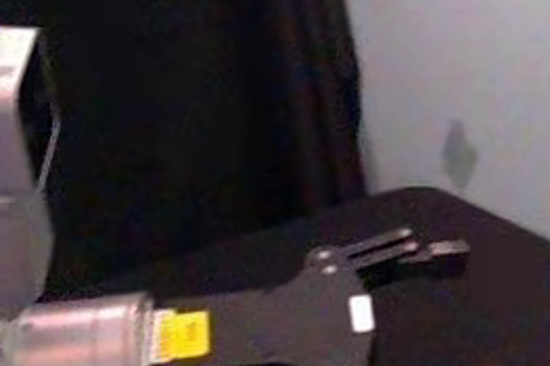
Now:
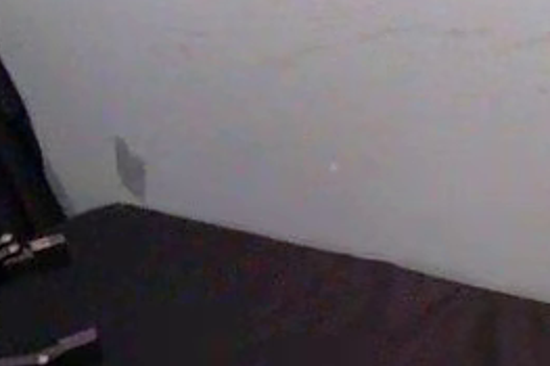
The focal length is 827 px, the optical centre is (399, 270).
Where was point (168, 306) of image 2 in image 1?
[495, 321]
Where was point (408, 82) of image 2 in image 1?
out of view
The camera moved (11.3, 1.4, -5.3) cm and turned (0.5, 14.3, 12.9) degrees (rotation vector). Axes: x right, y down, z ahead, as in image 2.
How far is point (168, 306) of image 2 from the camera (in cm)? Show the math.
In image 1: (495, 321)
Lens distortion: small
Without the rotation = (495, 321) rotated by (-0.5, -14.3, -12.9) degrees = (299, 329)
Parallax in x = 299 - 168 = 131 px
Pixels from centre = 299 - 399 = -100 px
Depth = (focal length · move right - pixels from centre · move ahead) / parallax = (827 · 11.3 - (-100) · (-5.3)) / 131 = (9345.1 - 530) / 131 = 8815.1 / 131 = 67.3 cm
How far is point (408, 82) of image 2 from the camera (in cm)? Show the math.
In image 1: out of view, so can't triangulate
Estimated depth ≈ 52.1 cm
